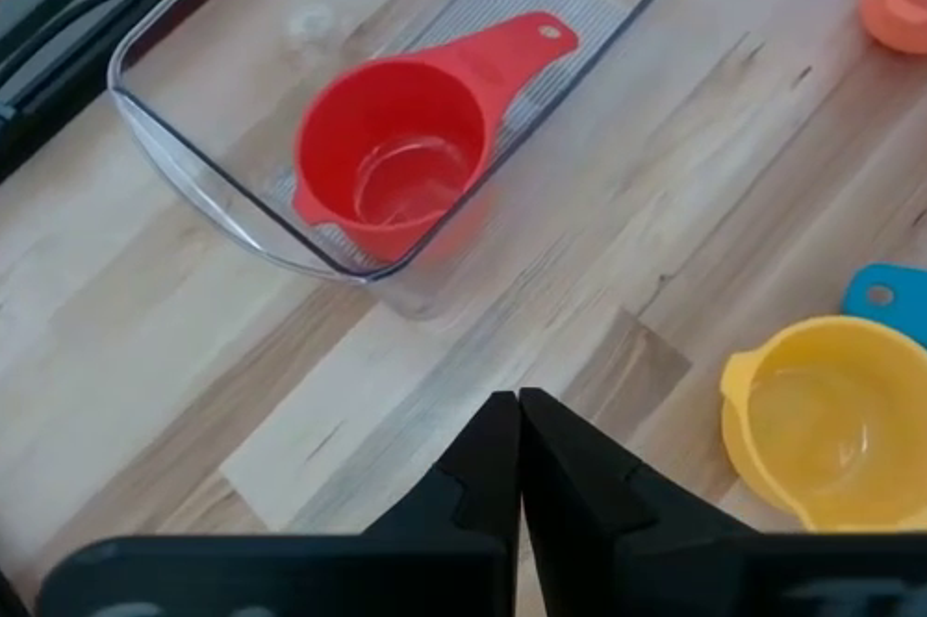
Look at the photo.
Suppose a robot must pull the orange cup seen at 926,10, not push it, so it ends up further off-centre in the image. Which side of the orange cup seen at 926,10 should the gripper hold, left or right?
Answer:
right
To keep a tool well away from the orange cup seen at 926,10, on which side of the red cup seen at 399,130 should it wait, right or left in the image?
Answer:
left
For a person standing opposite the camera and facing it, which side of the red cup seen at 399,130 is the yellow cup seen at 868,445 on from their point of view, right or left?
Answer:
left
If the photo were read like a map with north at the top, which of the red cup seen at 399,130 or the yellow cup seen at 868,445 would be further north?
Answer:
the red cup
